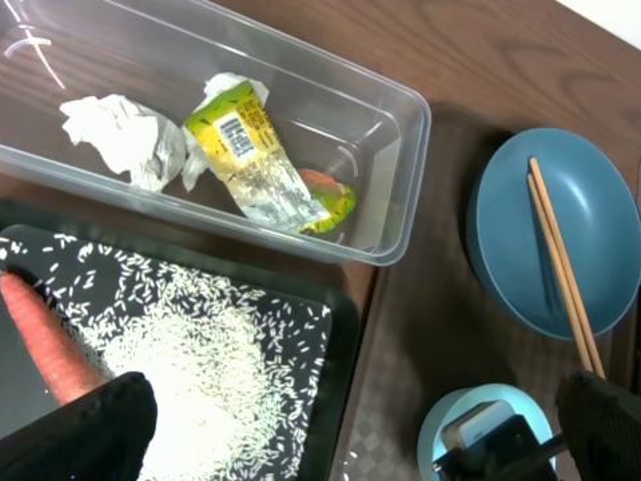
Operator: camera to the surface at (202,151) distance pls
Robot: 12.8 inches
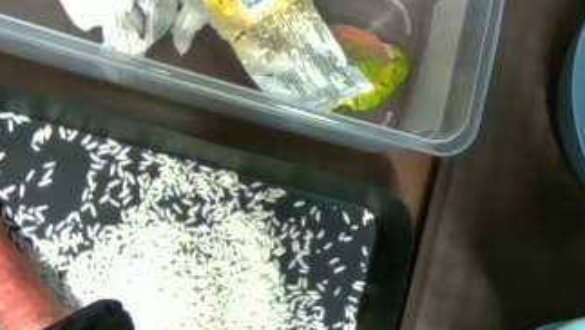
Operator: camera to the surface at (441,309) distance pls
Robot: 14.5 inches
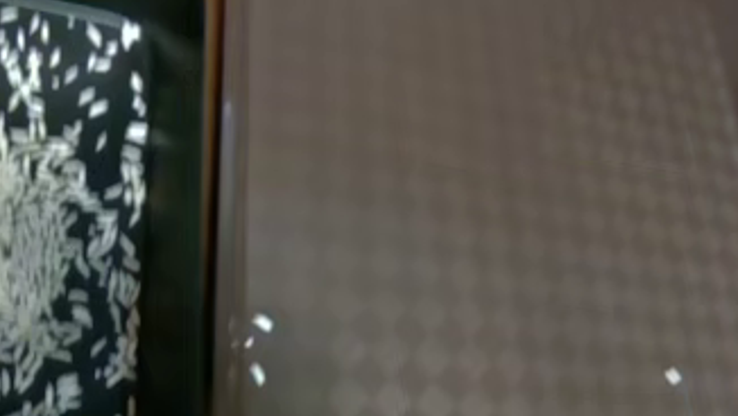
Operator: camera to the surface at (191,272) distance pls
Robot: 9.2 inches
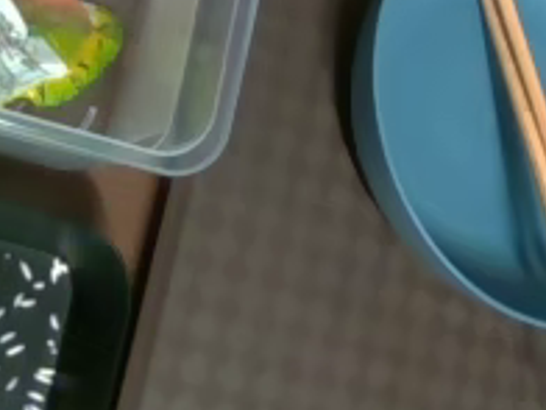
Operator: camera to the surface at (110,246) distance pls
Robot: 14.4 inches
